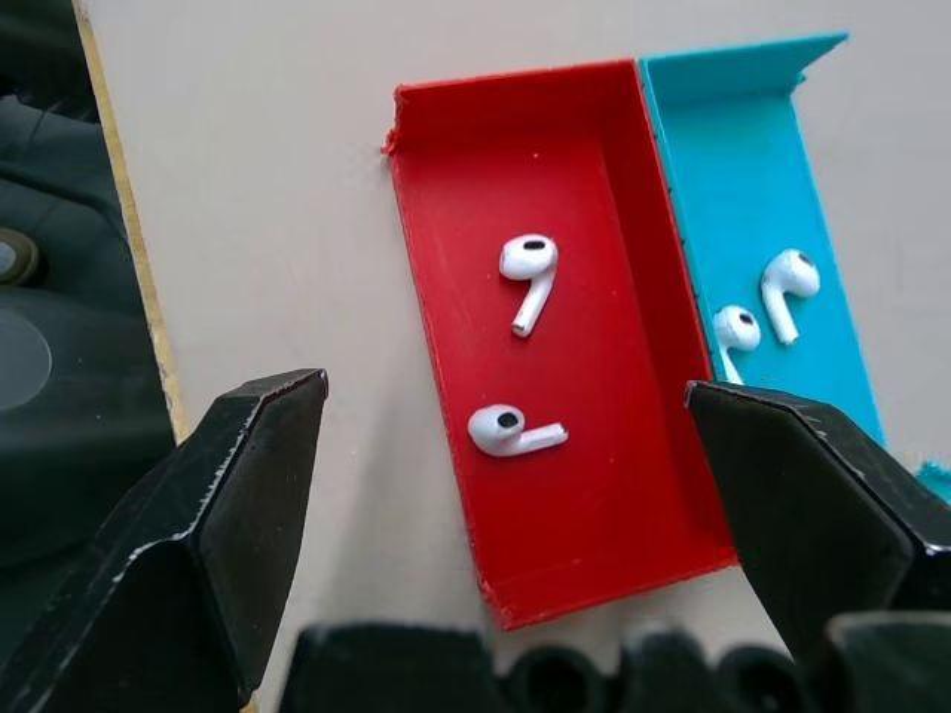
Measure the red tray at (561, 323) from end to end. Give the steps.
Actual span ≈ 14.3 cm
Edges: (509, 76), (620, 596)
Apparent span = √((620 − 509)² + (596 − 76)²) = 532 px
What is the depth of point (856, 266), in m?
0.201
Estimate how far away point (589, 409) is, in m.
0.182
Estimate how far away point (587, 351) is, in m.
0.184
